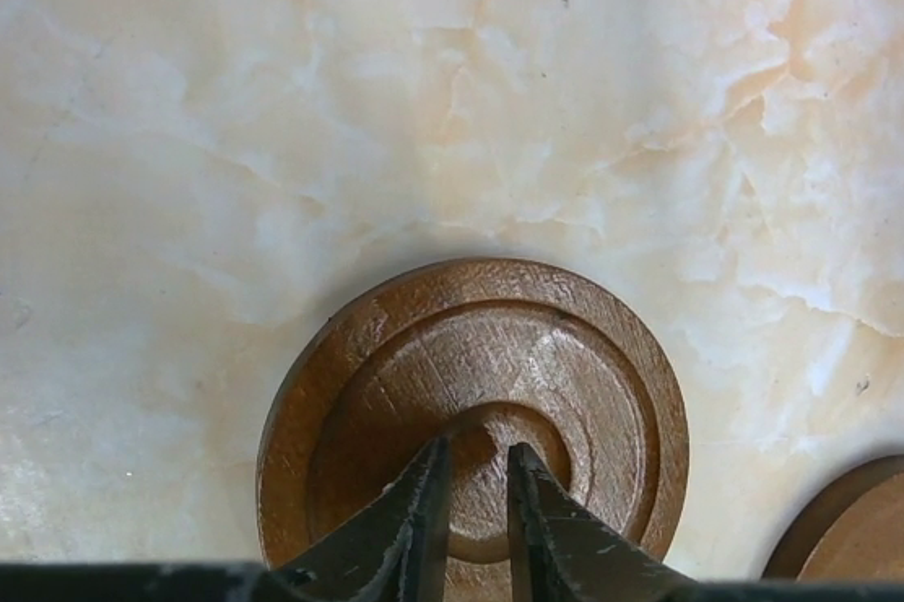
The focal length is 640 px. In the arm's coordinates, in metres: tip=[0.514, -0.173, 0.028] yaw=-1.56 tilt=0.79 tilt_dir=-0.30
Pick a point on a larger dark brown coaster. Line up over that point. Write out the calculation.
Larger dark brown coaster: pixel (488, 352)
Going straight down, the gripper lands at: (474, 455)
Gap right in the picture ≈ 0.003 m
Gap up in the picture ≈ 0.025 m
Picture right, in the arm's axes = (cos(yaw), sin(yaw)) = (cos(-1.56), sin(-1.56)) = (0.011, -1.000)
Picture up, in the arm's axes = (-sin(yaw), cos(yaw)) = (1.000, 0.011)
Move = gap right · picture right + gap up · picture up = 0.003 · (0.011, -1.000) + 0.025 · (1.000, 0.011) = (0.025, -0.003) m
Goal = tip + move = (0.514, -0.173) + (0.025, -0.003) = (0.539, -0.176) m
Distance to move = √(0.025² + (-0.003)²) = 0.025 m
Lined up already (within 0.02 m)? 0.025 ≥ 0.02, so no
